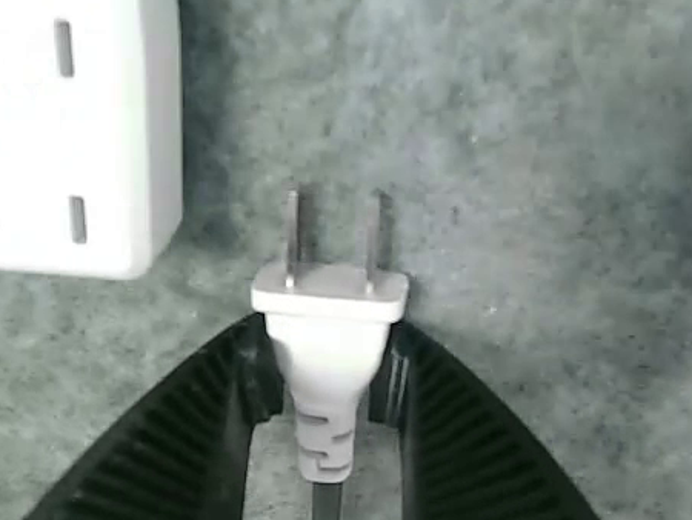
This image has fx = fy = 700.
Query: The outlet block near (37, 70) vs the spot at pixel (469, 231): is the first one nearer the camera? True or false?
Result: true
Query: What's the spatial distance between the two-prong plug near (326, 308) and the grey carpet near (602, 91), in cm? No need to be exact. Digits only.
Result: 6
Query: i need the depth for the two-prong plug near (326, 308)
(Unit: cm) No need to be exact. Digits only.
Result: 12
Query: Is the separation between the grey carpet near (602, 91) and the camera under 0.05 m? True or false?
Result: false
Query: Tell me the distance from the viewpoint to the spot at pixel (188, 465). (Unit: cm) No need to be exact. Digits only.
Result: 10
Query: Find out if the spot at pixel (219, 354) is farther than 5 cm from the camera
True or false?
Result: true
